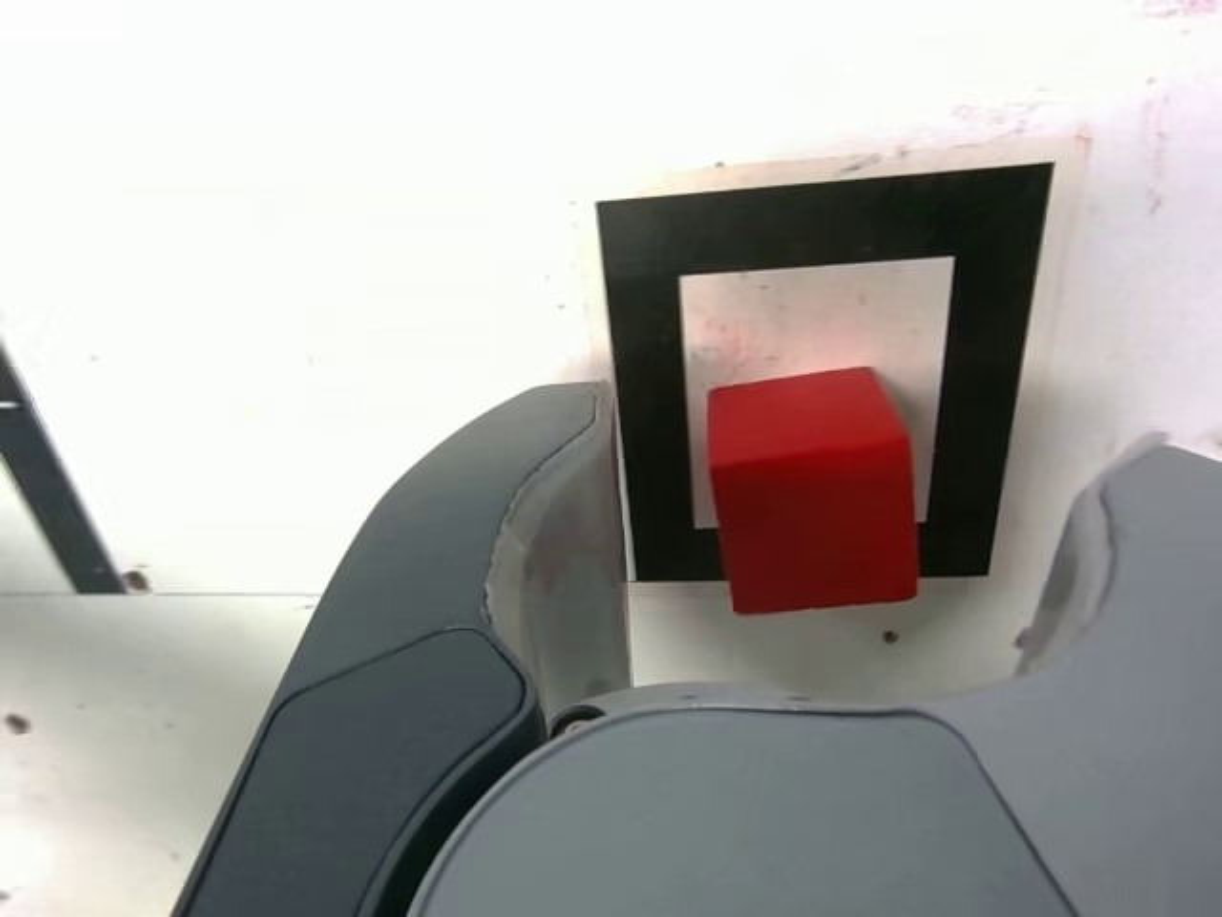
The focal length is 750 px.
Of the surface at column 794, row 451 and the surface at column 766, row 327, the surface at column 766, row 327 is lower.
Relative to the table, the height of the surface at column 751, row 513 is 1.6 inches.
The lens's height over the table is 6.9 inches.
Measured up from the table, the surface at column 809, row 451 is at 1.6 inches.
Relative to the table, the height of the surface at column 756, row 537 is 1.6 inches.
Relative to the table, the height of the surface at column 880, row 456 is 1.6 inches.
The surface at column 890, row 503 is 1.6 inches above the table.
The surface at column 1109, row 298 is 0.0 inches above the table.
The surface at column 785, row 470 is 1.6 inches above the table.
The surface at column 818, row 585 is 1.7 inches above the table.
